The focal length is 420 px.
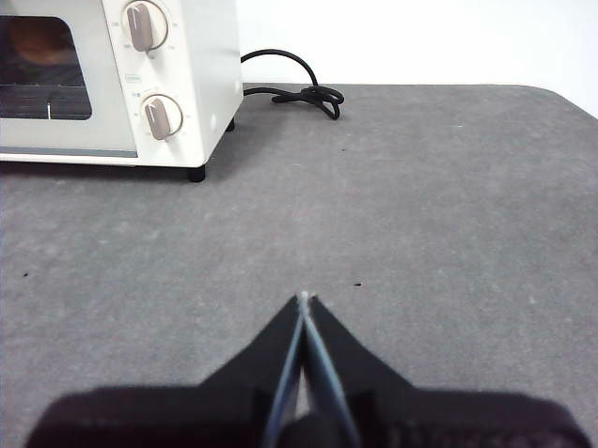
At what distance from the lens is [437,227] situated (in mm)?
379

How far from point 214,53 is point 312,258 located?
0.787 ft

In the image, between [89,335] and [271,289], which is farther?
[271,289]

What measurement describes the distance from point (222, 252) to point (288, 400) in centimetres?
26.1

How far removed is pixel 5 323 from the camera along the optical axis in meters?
0.283

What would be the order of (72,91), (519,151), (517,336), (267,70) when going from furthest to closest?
(267,70), (519,151), (72,91), (517,336)

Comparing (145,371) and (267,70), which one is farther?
(267,70)

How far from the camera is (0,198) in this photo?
16.30 inches

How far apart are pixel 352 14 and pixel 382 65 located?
99 millimetres

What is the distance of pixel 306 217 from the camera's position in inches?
15.48

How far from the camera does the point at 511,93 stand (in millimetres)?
714

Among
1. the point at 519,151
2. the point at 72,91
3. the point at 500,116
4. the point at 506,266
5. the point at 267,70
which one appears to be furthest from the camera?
the point at 267,70

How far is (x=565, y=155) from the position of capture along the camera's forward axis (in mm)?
507

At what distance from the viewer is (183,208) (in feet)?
1.324

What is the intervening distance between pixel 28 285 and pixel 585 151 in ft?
1.974

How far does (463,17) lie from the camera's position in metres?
0.686

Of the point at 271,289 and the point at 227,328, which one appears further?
the point at 271,289

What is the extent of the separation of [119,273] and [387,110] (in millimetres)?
470

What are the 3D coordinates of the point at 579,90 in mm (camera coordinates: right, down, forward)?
(499, -238, 745)

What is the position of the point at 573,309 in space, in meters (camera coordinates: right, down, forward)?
(0.193, 0.060, 0.295)

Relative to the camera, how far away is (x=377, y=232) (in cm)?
37.3

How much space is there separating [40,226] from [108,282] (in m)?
0.110

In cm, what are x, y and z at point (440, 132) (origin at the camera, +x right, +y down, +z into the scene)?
(19.1, -12.3, 56.9)
